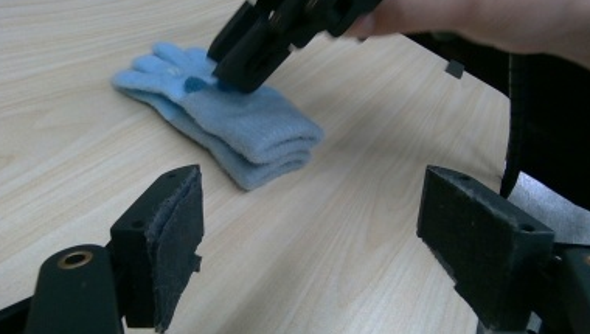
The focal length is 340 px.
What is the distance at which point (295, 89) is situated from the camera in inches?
11.16

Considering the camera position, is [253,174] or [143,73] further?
[143,73]

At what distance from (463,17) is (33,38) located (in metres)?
0.265

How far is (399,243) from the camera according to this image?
0.206m

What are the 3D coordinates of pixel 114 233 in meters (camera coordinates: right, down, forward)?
(-0.036, 0.013, 0.066)

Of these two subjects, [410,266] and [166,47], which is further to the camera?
[166,47]

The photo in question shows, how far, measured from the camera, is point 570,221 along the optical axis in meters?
1.380

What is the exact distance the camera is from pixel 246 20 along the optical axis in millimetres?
183

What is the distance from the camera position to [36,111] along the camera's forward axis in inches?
7.15

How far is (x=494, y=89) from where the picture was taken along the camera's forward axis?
17.09 inches

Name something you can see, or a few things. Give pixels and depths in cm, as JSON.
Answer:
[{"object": "glove", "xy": [241, 128], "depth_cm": 18.5}]

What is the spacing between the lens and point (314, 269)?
174mm

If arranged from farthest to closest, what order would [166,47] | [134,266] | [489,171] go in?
1. [489,171]
2. [166,47]
3. [134,266]

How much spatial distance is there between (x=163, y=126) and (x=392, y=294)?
164 mm

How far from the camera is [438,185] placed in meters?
0.092

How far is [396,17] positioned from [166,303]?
154 millimetres

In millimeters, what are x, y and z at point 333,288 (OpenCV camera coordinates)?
(19, 61, 170)

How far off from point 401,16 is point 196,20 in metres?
0.212
